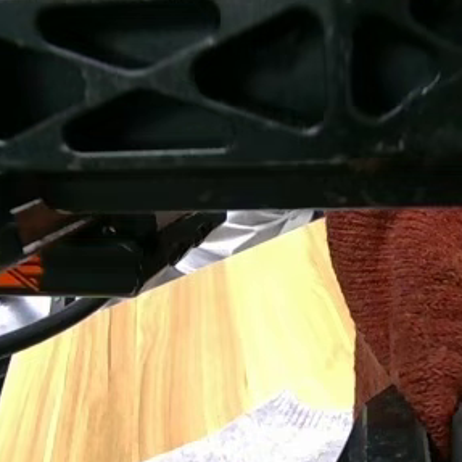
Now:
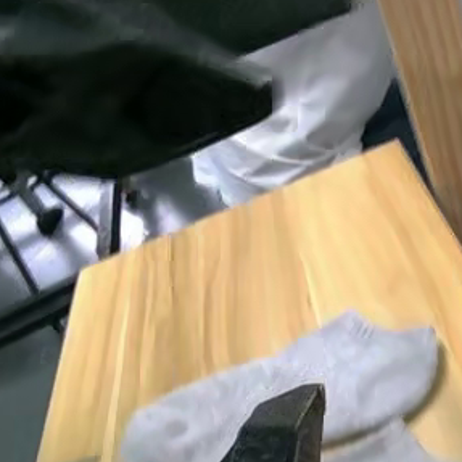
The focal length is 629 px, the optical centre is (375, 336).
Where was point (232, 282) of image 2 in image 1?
[170, 359]
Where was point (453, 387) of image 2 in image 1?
out of view
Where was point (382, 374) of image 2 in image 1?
[316, 458]
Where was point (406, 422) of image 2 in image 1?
out of view
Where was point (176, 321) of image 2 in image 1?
[110, 401]
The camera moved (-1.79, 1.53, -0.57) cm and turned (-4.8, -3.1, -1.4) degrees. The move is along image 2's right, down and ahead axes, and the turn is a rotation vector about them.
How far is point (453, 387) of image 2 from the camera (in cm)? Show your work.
In image 1: out of view, so can't triangulate
Depth ≈ 32.9 cm
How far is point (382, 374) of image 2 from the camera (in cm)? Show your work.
In image 1: (316, 458)
Lens distortion: small
Corrected for the turn = (316, 458) rotated by (4.8, 3.1, 1.4) degrees = (348, 403)
Disparity in x = 348 − 382 = -34 px
Pixels from centre = 348 − 375 = -27 px
Depth = (focal length × move right − pixels from centre × move ahead) ÷ disparity = (629 × (-1.79) − (-27) × (-0.57)) ÷ (-34) = (-1125.91 − 15.39) ÷ (-34) = -1141.3 ÷ (-34) = 33.6 cm
